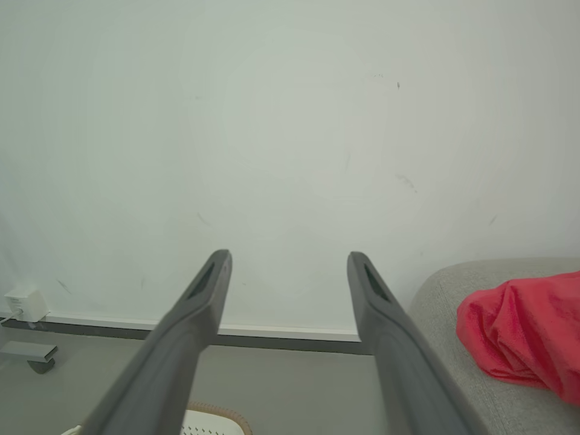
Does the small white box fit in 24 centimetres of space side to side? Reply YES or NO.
YES.
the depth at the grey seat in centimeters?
24.4 centimetres.
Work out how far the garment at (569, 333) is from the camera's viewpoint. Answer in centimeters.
21.8 centimetres.
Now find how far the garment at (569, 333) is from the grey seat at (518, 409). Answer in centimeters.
8.1 centimetres.
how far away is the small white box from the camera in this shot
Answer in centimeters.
80.8 centimetres.
